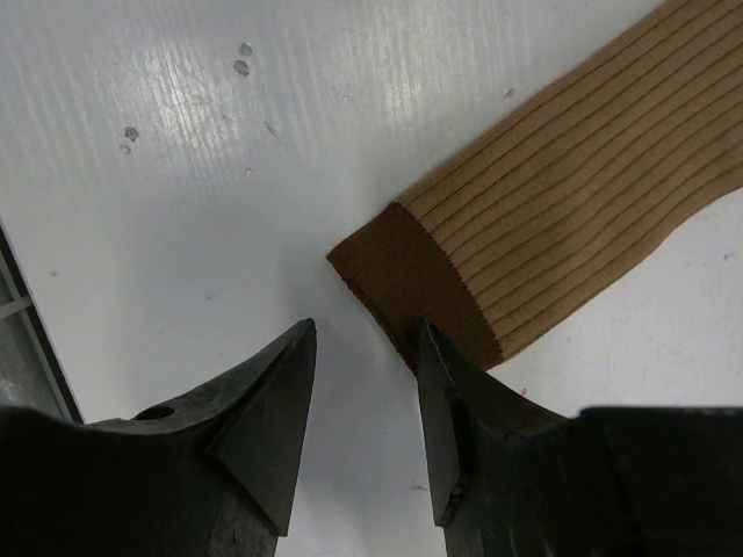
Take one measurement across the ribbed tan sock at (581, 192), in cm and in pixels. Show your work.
Actual size: about 7.0 cm
Edges: (519, 108), (635, 265)
Size in the image = sqrt((635 - 519)^2 + (265 - 108)^2) = 195 px
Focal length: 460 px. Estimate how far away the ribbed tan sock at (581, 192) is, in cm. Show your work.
Depth = focal length * actual size / size in the image = 460 * 7.0 / 195 = 16.5 cm
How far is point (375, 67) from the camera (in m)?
0.141
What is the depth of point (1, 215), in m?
0.139
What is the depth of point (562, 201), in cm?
15.3
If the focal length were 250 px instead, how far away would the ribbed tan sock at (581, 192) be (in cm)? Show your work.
Depth = focal length * actual size / size in the image = 250 * 7.0 / 195 = 9.0 cm
